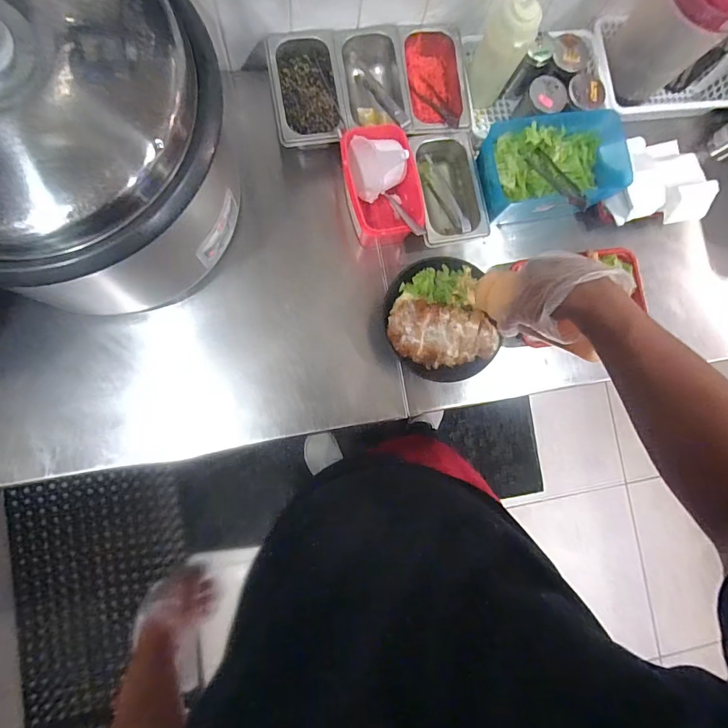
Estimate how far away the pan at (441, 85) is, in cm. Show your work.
Endpoints: (428, 29), (443, 126)
Real span: about 15.6 cm
Span in the image = sqrt((443 - 428)^2 + (126 - 29)^2) = 98 px
Focal length: about 440 px
Distance = focal length * real span / span in the image = 440 * 15.6 / 98 = 70.0 cm
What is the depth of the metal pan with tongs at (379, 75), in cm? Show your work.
Endpoints: (364, 29), (381, 124)
Real span: about 15.0 cm
Span in the image = sqrt((381 - 364)^2 + (124 - 29)^2) = 97 px
Distance = focal length * real span / span in the image = 440 * 15.0 / 97 = 68.0 cm
